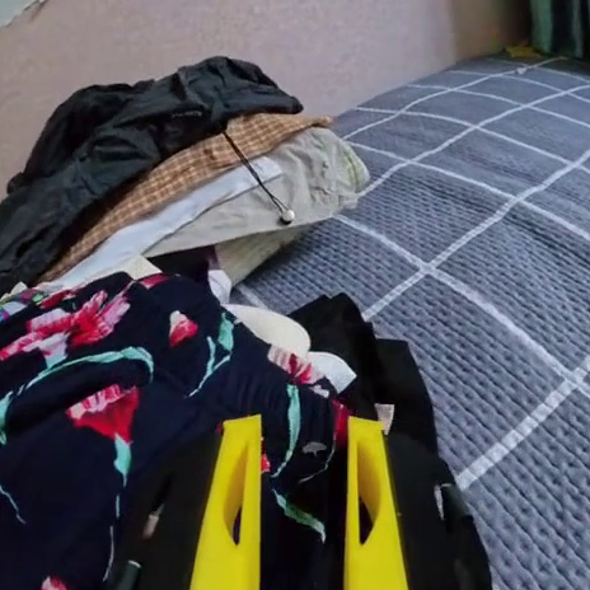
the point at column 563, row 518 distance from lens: 0.146 m
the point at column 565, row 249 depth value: 0.297 m
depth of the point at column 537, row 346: 0.238 m
